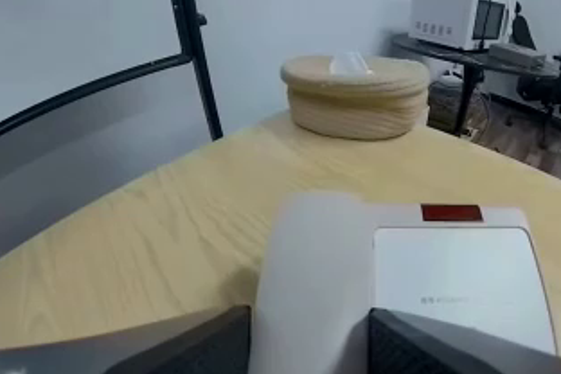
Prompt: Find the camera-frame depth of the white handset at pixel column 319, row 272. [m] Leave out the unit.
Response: 0.107

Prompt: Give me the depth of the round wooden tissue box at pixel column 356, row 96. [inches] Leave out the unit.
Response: 12.6

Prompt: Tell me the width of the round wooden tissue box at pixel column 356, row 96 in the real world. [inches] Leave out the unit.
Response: 3.4

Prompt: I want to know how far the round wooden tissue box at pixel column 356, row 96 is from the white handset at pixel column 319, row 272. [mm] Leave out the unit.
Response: 262

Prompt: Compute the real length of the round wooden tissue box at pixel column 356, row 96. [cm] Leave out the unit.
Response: 18.8

